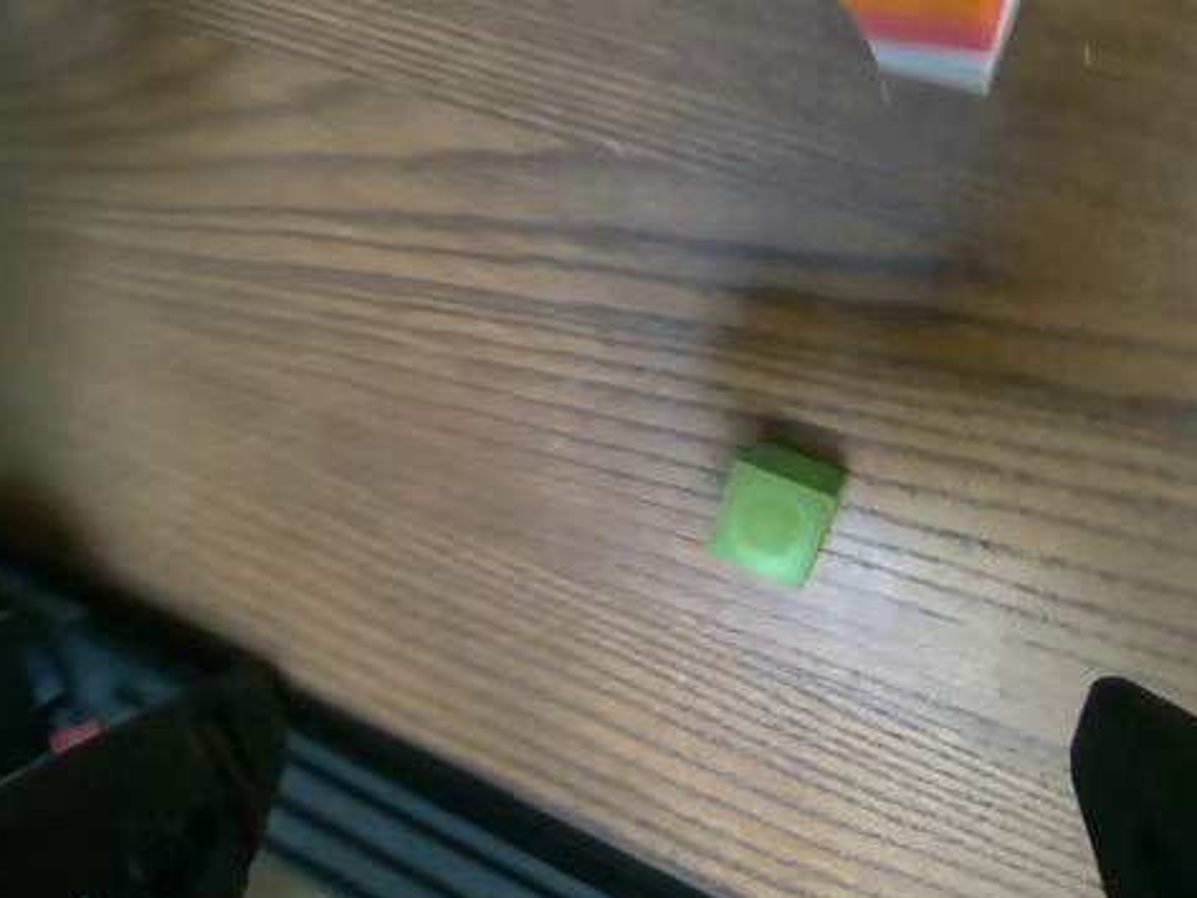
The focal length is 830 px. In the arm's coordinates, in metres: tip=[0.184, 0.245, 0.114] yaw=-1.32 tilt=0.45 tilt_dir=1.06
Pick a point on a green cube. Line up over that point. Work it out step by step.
Green cube: at (775, 517)
Going straight down, the gripper lands at: (824, 520)
Error right in the picture: about -0.011 m
Error up in the picture: about 0.000 m
Picture right, in the arm's axes = (cos(yaw), sin(yaw)) = (cos(-1.32), sin(-1.32)) = (0.248, -0.969)
Picture up, in the arm's axes = (-sin(yaw), cos(yaw)) = (0.969, 0.248)
Move = error right * picture right + error up * picture up = -0.011 * (0.248, -0.969) + 0.000 * (0.969, 0.248) = (-0.003, 0.011) m
New position = tip + move = (0.184, 0.245) + (-0.003, 0.011) = (0.181, 0.256) m
Length of the move = sqrt((-0.003)^2 + 0.011^2) = 0.011 m
Lined up to begin with (within 0.02 m)? 0.011 < 0.02, so yes
